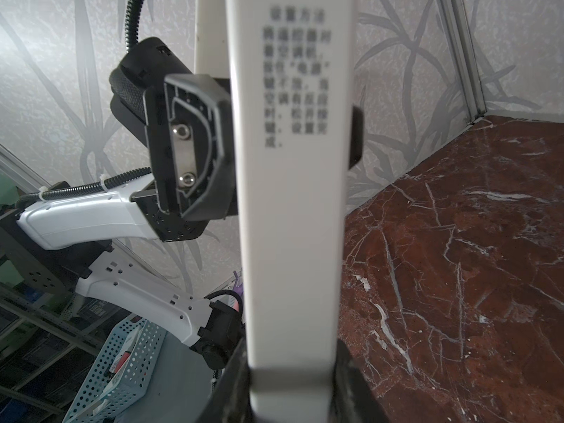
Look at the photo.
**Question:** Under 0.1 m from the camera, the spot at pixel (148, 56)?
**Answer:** no

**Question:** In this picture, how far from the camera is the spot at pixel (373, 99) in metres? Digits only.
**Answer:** 0.620

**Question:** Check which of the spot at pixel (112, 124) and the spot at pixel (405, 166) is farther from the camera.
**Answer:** spot at pixel (405, 166)

